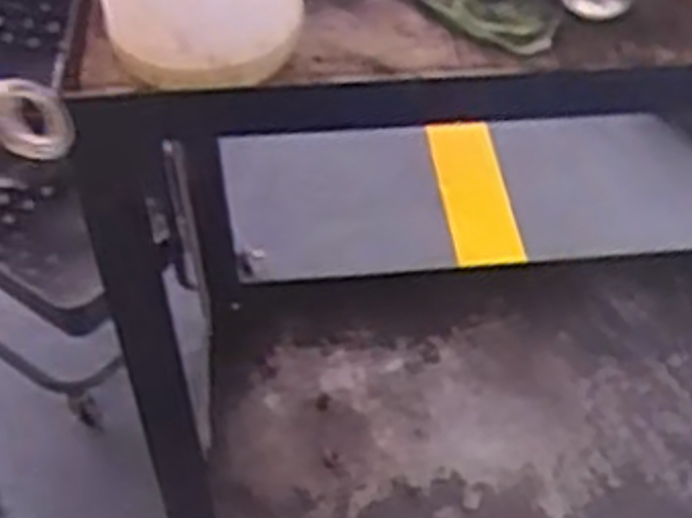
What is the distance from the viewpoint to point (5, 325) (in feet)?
5.72

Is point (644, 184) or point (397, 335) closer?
point (397, 335)

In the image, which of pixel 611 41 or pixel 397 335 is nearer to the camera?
pixel 611 41

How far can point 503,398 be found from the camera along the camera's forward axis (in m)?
1.62

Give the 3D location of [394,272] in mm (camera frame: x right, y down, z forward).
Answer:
(71, 19, 1796)

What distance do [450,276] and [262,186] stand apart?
0.29m

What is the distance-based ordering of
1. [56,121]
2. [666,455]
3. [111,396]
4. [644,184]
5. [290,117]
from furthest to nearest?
[644,184] > [111,396] > [666,455] > [290,117] > [56,121]

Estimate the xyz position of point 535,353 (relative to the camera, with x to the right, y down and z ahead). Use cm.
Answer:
(26.2, 13.1, 170.2)

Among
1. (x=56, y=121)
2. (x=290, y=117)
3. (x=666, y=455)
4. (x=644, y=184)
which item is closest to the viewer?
(x=56, y=121)

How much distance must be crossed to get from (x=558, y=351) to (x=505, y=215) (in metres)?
0.22

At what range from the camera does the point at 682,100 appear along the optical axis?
2.928ft

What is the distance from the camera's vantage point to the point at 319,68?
963 mm

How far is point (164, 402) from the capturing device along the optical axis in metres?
1.50

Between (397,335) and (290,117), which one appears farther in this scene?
(397,335)

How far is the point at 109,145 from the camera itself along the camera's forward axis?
0.97m

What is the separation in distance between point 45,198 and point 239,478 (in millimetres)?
507

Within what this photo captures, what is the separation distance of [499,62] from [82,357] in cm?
91.7

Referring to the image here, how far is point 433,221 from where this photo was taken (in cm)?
175.5

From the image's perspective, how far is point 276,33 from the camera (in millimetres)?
922

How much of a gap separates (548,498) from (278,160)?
554mm

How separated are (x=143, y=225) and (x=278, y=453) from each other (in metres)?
0.39

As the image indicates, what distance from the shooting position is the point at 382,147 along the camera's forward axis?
5.317 ft

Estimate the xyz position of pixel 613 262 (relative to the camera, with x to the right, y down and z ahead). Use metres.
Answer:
(0.381, 0.005, 1.741)
